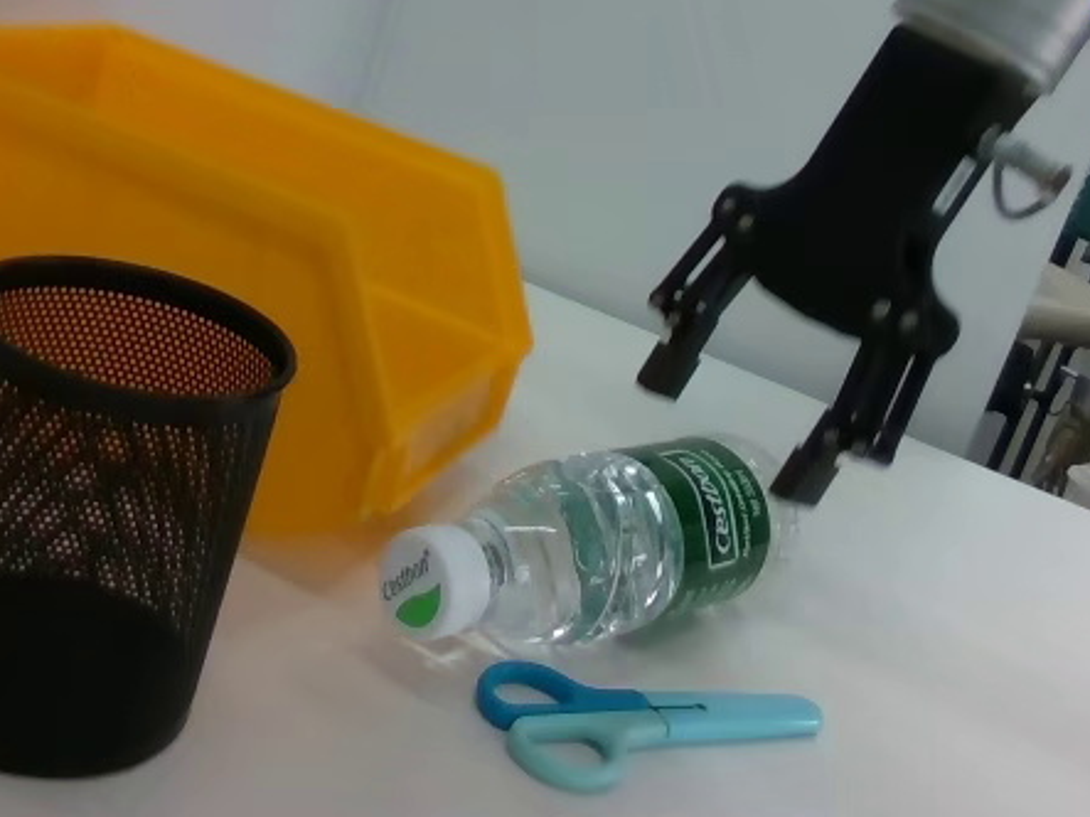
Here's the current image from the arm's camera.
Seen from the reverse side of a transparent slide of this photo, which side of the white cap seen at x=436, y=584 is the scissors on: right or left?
left

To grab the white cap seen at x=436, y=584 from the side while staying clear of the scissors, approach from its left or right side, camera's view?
left

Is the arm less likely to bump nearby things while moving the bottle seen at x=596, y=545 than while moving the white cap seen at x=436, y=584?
no

